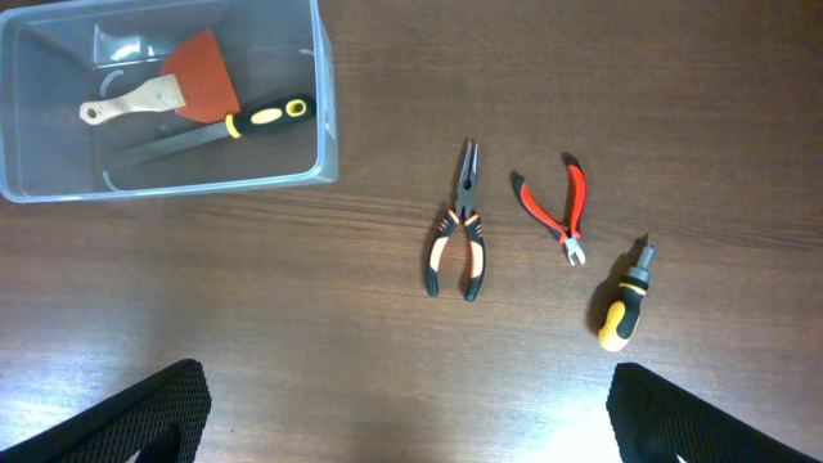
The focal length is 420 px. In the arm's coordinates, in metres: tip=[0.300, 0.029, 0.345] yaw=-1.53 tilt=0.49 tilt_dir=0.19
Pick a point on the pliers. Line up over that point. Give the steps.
Pliers: pixel (464, 214)
Spot straight below the gripper: (433, 281)
Offset right in the picture ≈ 0.033 m
Offset up in the picture ≈ 0.072 m
Picture right, in the arm's axes = (cos(yaw), sin(yaw)) = (cos(-1.53), sin(-1.53)) = (0.041, -0.999)
Picture up, in the arm's axes = (-sin(yaw), cos(yaw)) = (0.999, 0.041)
Move = offset right × picture right + offset up × picture up = 0.033 × (0.041, -0.999) + 0.072 × (0.999, 0.041) = (0.073, -0.030) m
New position = tip + move = (0.300, 0.029) + (0.073, -0.030) = (0.373, -0.001) m
Distance to move = √(0.073² + (-0.030)²) = 0.079 m
Lined up already (within 0.02 m)? 0.079 ≥ 0.02, so no
